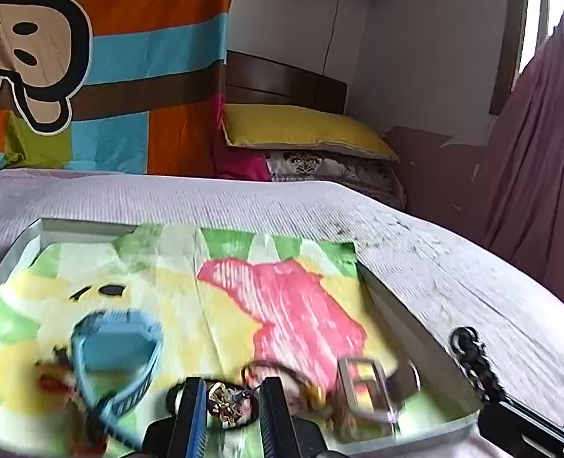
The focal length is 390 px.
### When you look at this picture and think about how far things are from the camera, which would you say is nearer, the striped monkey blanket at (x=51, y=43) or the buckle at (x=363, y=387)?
buckle

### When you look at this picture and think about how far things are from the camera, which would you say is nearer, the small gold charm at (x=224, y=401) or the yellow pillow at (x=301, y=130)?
small gold charm

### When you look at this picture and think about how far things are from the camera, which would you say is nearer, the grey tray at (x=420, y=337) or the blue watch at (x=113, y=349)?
blue watch

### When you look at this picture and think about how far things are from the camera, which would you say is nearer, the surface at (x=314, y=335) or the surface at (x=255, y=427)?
surface at (x=255, y=427)

